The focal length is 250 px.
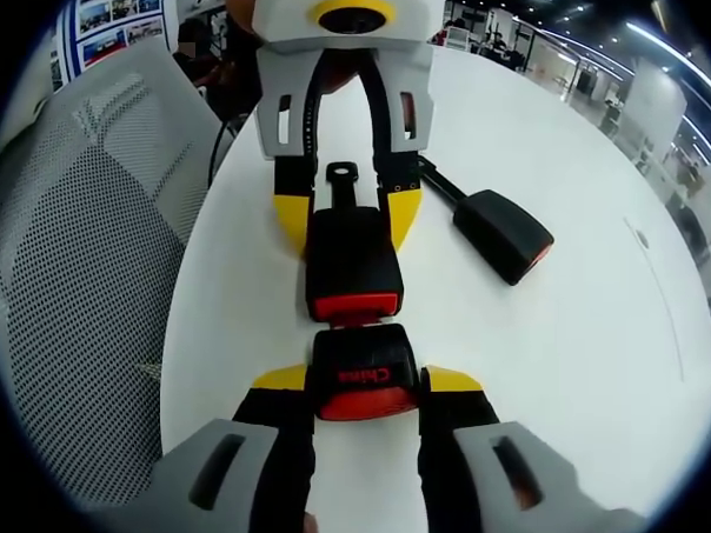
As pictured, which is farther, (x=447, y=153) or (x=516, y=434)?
(x=447, y=153)

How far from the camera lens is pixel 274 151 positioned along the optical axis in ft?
0.385

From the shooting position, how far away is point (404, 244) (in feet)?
0.592

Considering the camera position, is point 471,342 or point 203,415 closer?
point 203,415

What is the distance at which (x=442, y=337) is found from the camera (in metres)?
0.142

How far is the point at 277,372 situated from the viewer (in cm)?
9.8

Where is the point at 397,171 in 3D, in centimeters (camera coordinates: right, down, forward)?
(2.4, -5.5, 13.6)

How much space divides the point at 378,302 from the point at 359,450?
8.0 cm

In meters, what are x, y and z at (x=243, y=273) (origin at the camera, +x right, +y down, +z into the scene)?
(-0.078, 0.005, 0.161)

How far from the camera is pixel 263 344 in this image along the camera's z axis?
0.442 feet

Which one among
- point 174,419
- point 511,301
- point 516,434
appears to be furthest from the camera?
point 511,301

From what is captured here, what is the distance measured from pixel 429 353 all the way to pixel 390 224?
0.269ft

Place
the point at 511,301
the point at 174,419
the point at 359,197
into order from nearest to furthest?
the point at 174,419 → the point at 511,301 → the point at 359,197

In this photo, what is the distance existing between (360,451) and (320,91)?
19.4 cm

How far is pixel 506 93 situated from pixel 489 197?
54.6 centimetres

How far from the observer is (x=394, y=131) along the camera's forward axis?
0.397 feet

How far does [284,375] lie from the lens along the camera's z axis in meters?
0.096

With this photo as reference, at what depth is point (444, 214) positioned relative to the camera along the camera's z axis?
20.0 cm

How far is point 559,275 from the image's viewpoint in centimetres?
17.1

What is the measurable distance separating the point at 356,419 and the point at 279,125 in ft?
0.496

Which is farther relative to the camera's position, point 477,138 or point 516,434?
point 477,138

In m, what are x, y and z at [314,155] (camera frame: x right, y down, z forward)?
(-0.022, -0.060, 0.124)

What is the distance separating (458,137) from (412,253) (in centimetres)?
21.5
